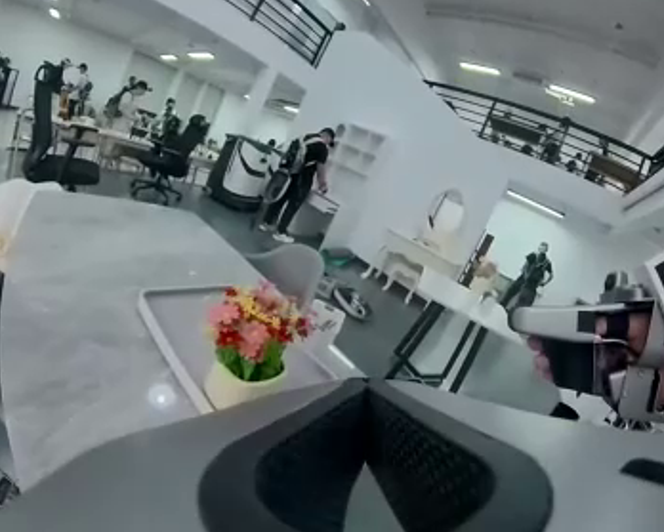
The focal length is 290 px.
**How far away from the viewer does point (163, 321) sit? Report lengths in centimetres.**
approximately 53.4 centimetres

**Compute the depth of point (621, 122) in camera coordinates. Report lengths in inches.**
approximately 166.1 inches

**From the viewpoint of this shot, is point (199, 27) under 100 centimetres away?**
no

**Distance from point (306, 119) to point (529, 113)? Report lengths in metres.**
approximately 3.896 metres

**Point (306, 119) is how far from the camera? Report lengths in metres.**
approximately 4.376 metres

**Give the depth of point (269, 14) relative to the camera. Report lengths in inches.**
approximately 141.1 inches

